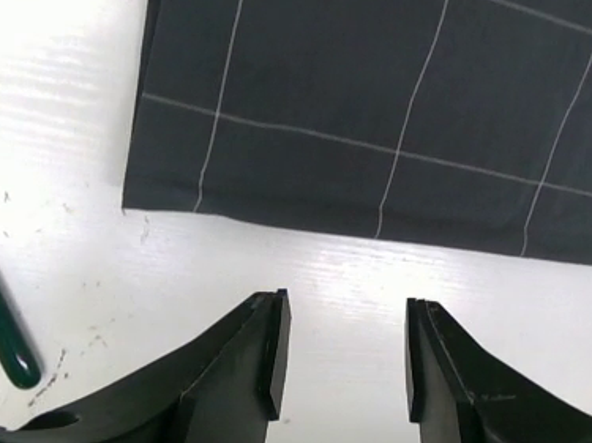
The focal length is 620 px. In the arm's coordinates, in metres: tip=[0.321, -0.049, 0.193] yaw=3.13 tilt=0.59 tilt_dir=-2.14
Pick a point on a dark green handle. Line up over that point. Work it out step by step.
Dark green handle: at (14, 353)
Where the gripper would land: (238, 142)
Offset right in the picture ~ -0.119 m
Offset up in the picture ~ -0.100 m
Picture right, in the arm's axes = (cos(yaw), sin(yaw)) = (cos(3.13), sin(3.13)) = (-1.000, 0.012)
Picture up, in the arm's axes = (-sin(yaw), cos(yaw)) = (-0.012, -1.000)
Move = offset right * picture right + offset up * picture up = -0.119 * (-1.000, 0.012) + (-0.100) * (-0.012, -1.000) = (0.120, 0.099) m
Target = tip + move = (0.321, -0.049) + (0.120, 0.099) = (0.441, 0.050) m
Distance to move = sqrt(0.120**2 + 0.099**2) = 0.156 m
Lined up before the move (within 0.02 m)? 0.156 >= 0.02, so no
